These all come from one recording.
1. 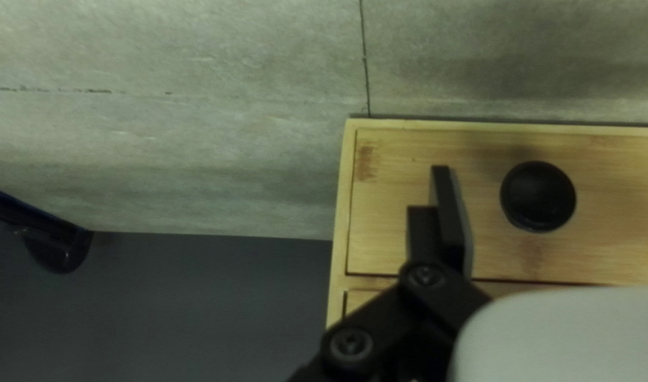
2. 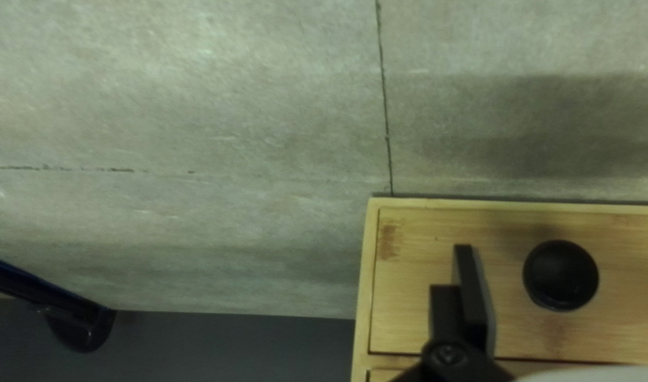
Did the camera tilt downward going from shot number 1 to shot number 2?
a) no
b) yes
a)

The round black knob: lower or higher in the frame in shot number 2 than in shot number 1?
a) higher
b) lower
b)

